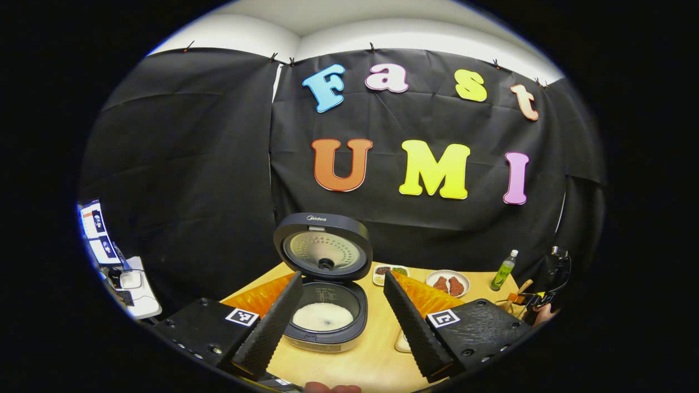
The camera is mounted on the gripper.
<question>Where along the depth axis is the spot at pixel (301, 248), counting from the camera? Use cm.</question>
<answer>38.3 cm.</answer>
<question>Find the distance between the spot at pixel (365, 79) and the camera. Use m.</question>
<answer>0.741 m.</answer>
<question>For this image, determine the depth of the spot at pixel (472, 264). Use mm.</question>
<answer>707 mm.</answer>
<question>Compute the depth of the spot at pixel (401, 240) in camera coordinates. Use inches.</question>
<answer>32.3 in.</answer>
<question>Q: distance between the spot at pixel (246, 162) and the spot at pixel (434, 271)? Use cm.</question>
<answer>106.8 cm.</answer>
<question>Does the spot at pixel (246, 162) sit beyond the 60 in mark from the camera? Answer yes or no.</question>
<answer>No.</answer>
